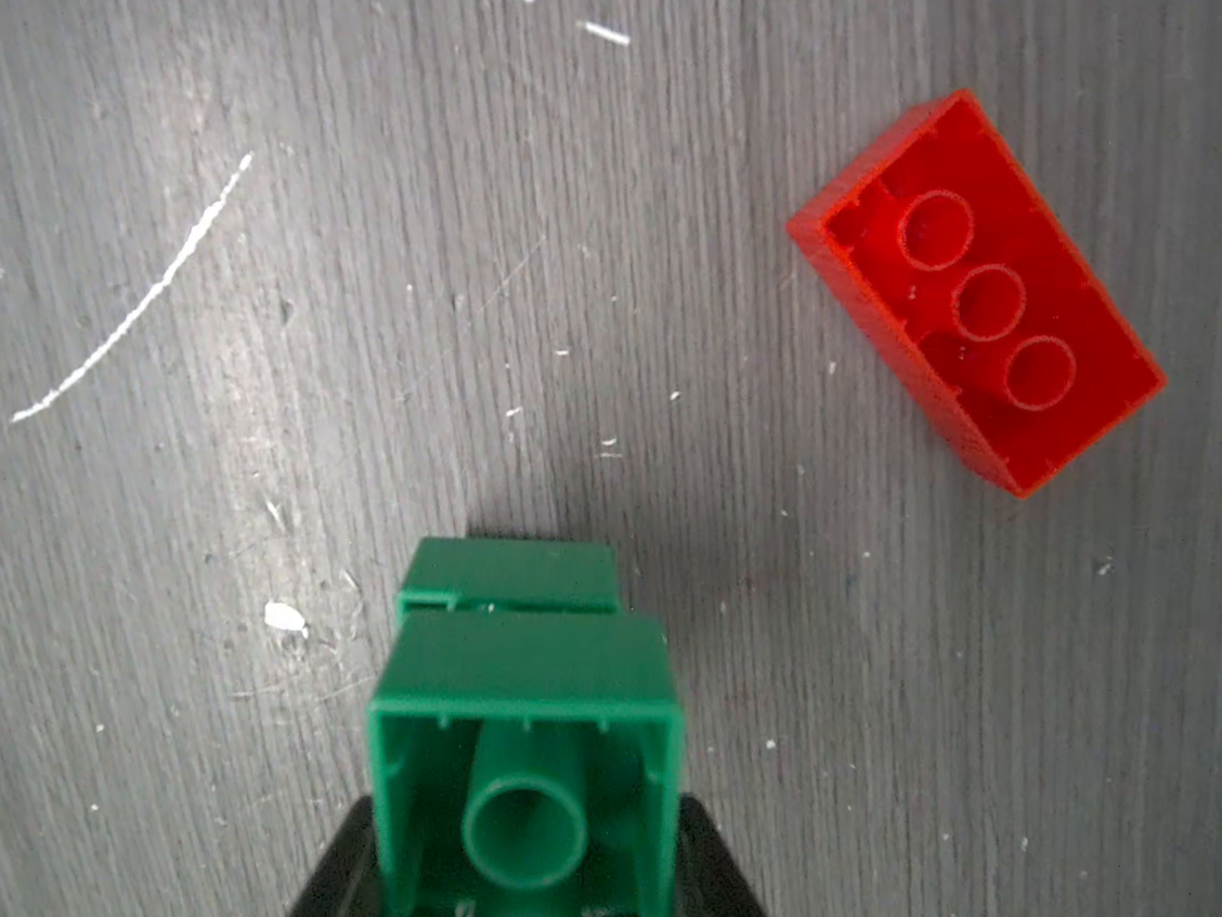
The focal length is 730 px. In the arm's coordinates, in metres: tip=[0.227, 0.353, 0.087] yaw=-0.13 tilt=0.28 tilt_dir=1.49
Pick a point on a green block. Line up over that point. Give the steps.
Green block: pixel (524, 711)
Spot straight below the gripper: (549, 832)
Offset right in the image ~ -0.003 m
Offset up in the image ~ 0.026 m
Image right, in the arm's axes = (cos(yaw), sin(yaw)) = (cos(-0.13), sin(-0.13)) = (0.992, -0.130)
Image up, in the arm's axes = (-sin(yaw), cos(yaw)) = (0.130, 0.992)
Move = offset right * image right + offset up * image up = -0.003 * (0.992, -0.130) + 0.026 * (0.130, 0.992) = (0.000, 0.026) m
New position = tip + move = (0.227, 0.353) + (0.000, 0.026) = (0.227, 0.379) m
Length of the move = sqrt(0.000**2 + 0.026**2) = 0.026 m
Lined up already (within 0.02 m)? 0.026 >= 0.02, so no
